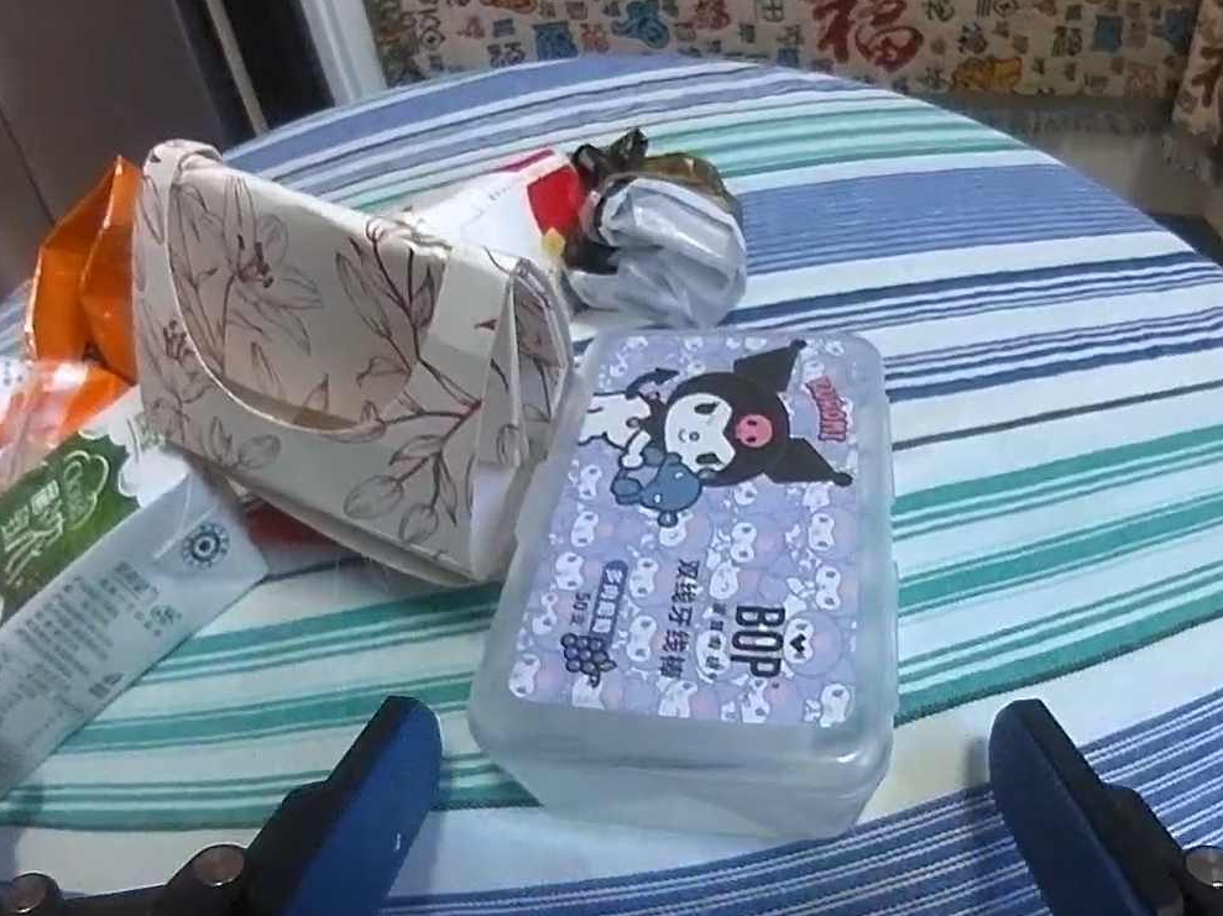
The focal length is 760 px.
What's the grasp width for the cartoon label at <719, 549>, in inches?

I'd estimate 1.9 inches.

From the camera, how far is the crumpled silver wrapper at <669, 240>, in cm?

Approximately 18.0 centimeters.

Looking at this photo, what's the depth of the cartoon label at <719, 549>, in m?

That's 0.113 meters.

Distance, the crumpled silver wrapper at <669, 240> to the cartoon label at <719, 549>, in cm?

I get 9.8 centimeters.

